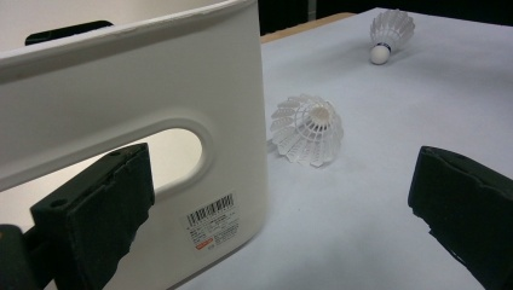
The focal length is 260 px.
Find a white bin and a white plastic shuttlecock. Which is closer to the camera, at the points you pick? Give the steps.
White bin: pixel (155, 74), depth ≈ 8.5 cm
White plastic shuttlecock: pixel (306, 123), depth ≈ 27.2 cm
Compare the depths: 8.5 < 27.2
Answer: white bin
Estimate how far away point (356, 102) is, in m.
0.311
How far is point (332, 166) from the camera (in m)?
0.233
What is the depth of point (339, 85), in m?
0.346
